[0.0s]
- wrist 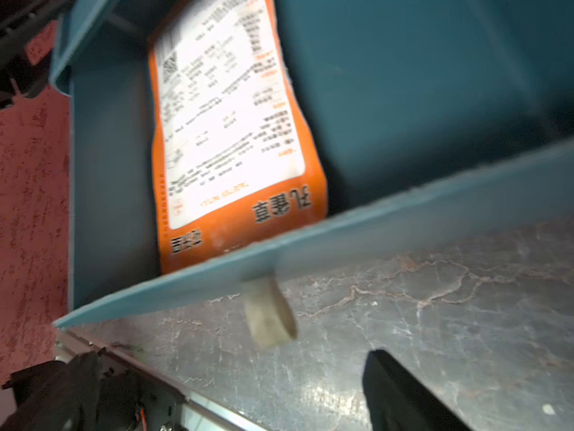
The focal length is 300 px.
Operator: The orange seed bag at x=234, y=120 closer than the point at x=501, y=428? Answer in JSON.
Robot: {"result": true}
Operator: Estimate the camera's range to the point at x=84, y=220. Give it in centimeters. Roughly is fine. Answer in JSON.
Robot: {"result_cm": 14}
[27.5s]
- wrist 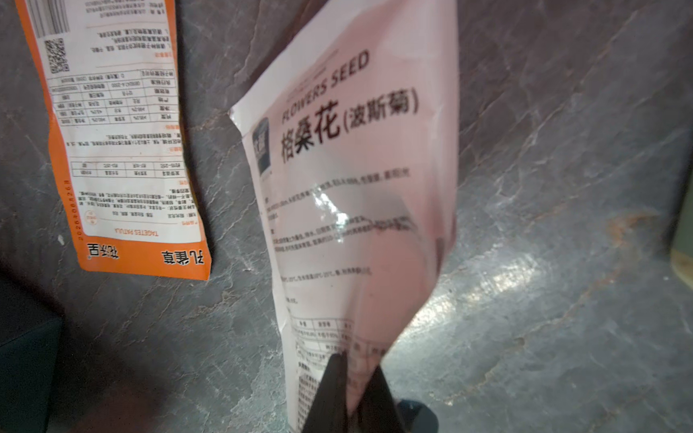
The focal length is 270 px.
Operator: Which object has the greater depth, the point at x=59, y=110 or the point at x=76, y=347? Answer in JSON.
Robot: {"result": "point at x=76, y=347"}
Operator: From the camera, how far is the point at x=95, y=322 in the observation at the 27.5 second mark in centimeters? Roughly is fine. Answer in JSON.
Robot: {"result_cm": 22}
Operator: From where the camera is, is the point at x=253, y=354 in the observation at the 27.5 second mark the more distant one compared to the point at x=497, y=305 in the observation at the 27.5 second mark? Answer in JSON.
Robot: {"result": true}
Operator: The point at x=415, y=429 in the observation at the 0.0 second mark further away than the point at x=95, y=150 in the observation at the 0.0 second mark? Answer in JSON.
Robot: {"result": false}
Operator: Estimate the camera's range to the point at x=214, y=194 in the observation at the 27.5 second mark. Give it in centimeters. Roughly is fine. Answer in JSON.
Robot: {"result_cm": 16}
